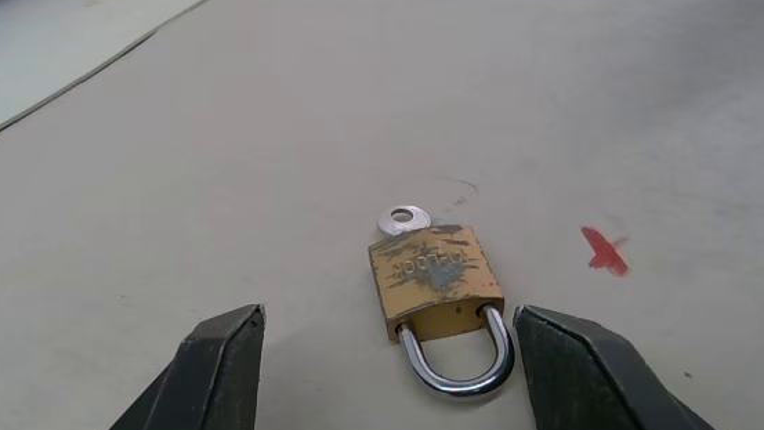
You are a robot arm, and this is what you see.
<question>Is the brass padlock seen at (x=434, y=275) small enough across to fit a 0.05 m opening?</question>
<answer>Yes</answer>
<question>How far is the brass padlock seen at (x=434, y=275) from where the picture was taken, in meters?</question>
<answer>Roughly 0.111 m</answer>
